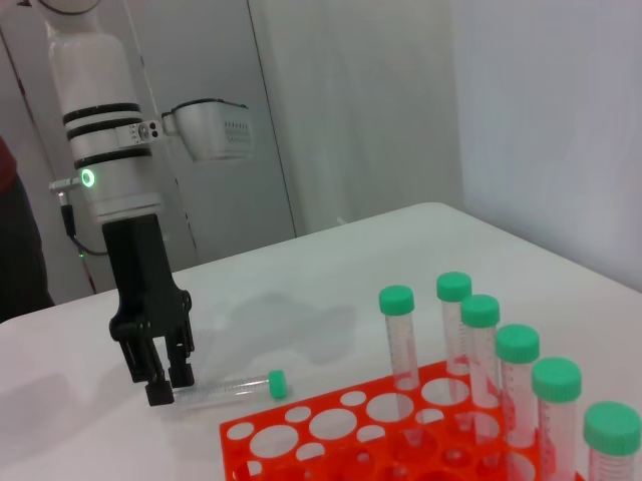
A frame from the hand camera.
Guess how far point (337, 84) is from the lens. No need to be exact. Don't use digits. One hundred thirty-one centimetres
the depth at point (487, 398)? No need to be exact. Don't use digits. Thirty-nine centimetres
How far into the scene is point (95, 89), counting from the camera? No need to be exact. Don't use digits. Forty-five centimetres
